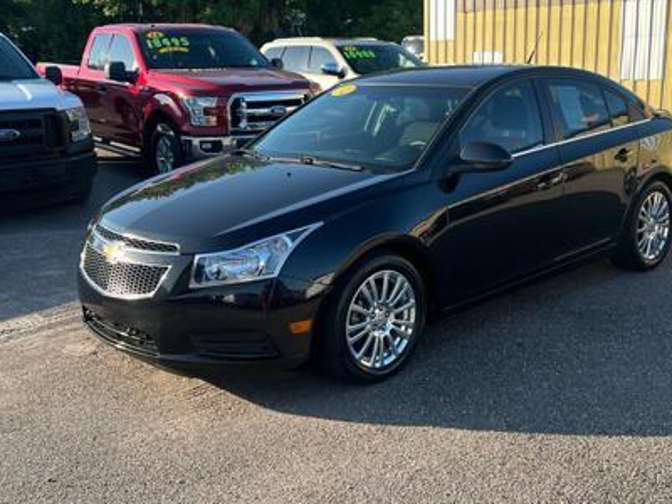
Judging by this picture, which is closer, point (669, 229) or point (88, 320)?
point (88, 320)

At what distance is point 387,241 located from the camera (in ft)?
14.2

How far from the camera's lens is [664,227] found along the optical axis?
644cm

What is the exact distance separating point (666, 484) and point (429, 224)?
72.3 inches

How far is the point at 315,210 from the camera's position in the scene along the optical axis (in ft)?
13.9

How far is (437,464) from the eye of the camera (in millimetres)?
3600

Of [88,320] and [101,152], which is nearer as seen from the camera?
[88,320]

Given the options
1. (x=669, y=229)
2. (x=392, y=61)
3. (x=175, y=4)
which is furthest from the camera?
(x=175, y=4)

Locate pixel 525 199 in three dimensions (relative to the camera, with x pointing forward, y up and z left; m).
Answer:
(5.11, 0.33, -1.18)

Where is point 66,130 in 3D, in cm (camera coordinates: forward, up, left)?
(846, 123, 271)

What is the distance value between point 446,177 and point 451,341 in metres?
1.01

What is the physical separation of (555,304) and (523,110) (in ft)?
4.37

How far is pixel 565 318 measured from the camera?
5290 mm

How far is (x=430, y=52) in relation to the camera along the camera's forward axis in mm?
19878

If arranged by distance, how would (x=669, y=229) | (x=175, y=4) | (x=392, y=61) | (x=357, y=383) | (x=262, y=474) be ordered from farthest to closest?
(x=175, y=4) > (x=392, y=61) > (x=669, y=229) > (x=357, y=383) > (x=262, y=474)

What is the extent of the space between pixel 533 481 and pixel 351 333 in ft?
4.12

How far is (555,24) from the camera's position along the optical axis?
16.9 m

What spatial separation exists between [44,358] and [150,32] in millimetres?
6957

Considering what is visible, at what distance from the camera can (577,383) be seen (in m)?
4.33

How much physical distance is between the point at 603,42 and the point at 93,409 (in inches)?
568

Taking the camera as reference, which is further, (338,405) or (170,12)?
(170,12)

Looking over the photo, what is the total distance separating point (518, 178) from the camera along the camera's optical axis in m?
5.08

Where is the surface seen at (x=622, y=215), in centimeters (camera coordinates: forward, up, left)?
(594, 26, -209)
